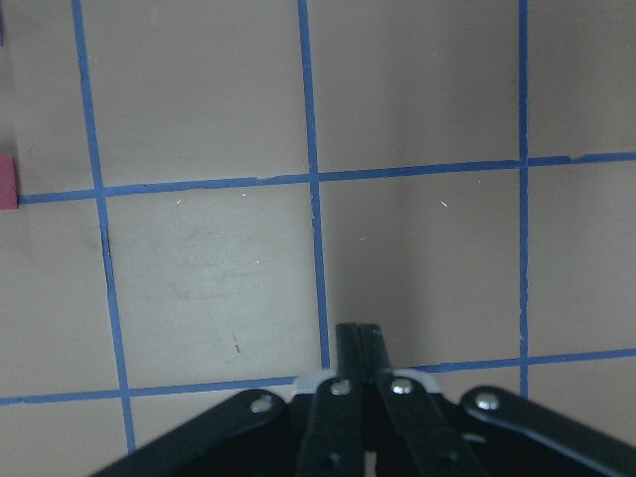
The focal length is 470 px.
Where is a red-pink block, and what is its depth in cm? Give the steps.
Position in the image: (7, 169)
Opposite edges: (8, 155), (8, 209)
Apparent size = 209 - 155 = 54 px
True size ~ 5.9 cm
Depth = focal length * true size / apparent size = 470 * 5.9 / 54 = 51.4 cm
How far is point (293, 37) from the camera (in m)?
0.506
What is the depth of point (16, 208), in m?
0.517
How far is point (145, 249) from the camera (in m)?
0.534
